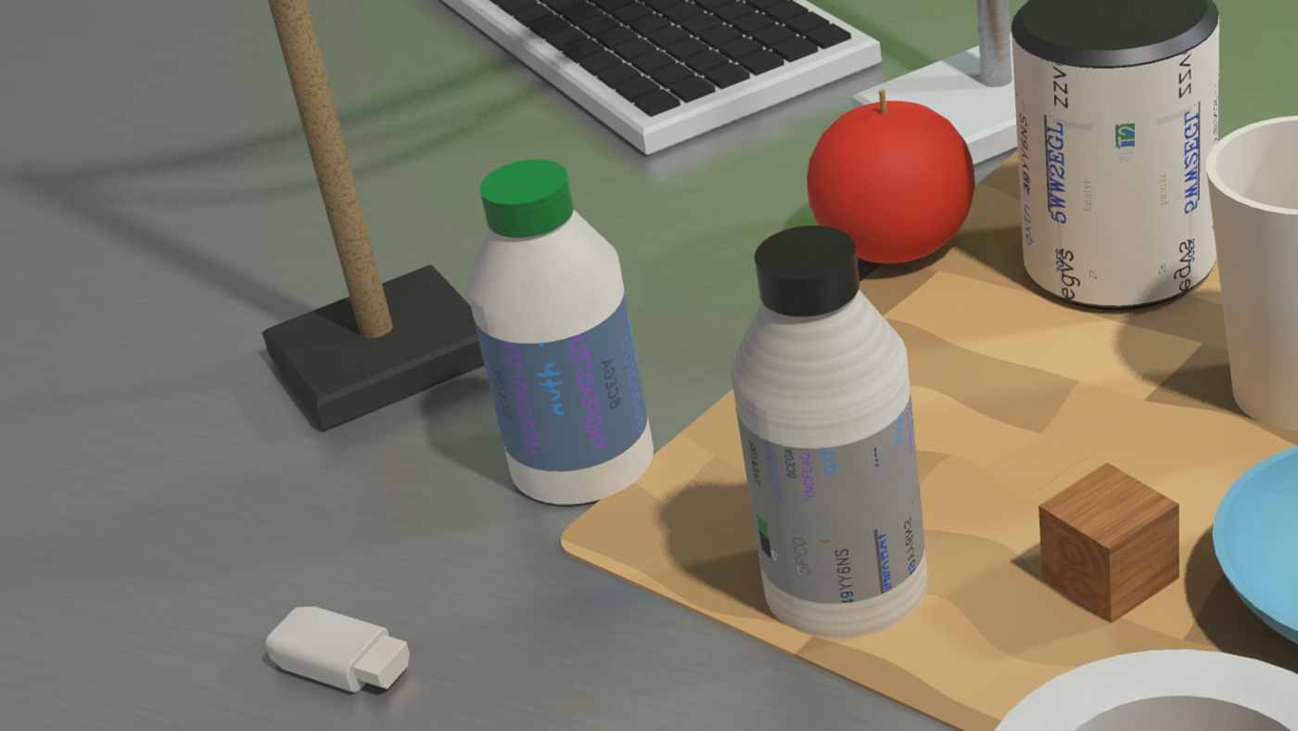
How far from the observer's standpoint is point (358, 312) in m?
0.81

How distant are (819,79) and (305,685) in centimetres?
42.5

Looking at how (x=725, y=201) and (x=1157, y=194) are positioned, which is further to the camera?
(x=725, y=201)

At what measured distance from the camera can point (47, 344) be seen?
87.7cm

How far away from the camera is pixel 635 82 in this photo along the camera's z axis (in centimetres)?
96.2

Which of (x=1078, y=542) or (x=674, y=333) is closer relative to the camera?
(x=1078, y=542)

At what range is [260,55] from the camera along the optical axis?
1.09 metres

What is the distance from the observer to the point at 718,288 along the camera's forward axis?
83.4cm

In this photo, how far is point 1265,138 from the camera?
0.69 metres

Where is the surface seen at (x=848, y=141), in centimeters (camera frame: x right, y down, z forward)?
(7.8, -8.8, 79.6)

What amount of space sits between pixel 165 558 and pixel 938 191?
32.4 centimetres

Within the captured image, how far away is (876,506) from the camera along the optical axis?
0.62m

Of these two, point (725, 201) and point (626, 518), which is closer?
point (626, 518)

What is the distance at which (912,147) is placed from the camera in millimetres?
788

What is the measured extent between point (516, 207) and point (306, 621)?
155 mm

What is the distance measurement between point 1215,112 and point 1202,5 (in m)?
0.04

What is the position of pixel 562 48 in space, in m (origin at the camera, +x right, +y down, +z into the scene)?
(-0.043, -0.157, 1.005)
